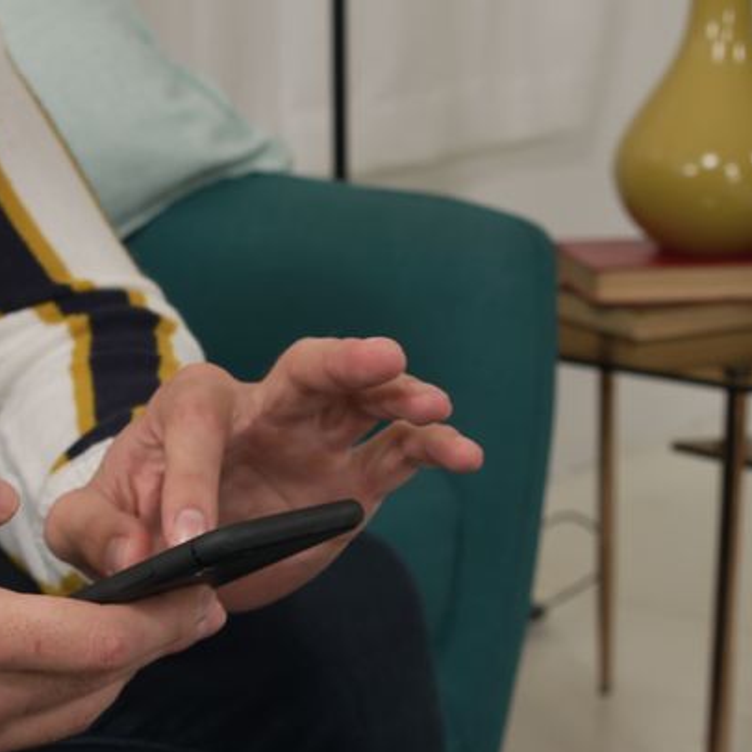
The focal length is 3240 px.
<question>If you measured from the camera, would the side table at pixel (739, 382) or the black smartphone at pixel (228, 552) be closer?
A) the side table
B) the black smartphone</question>
<answer>B</answer>
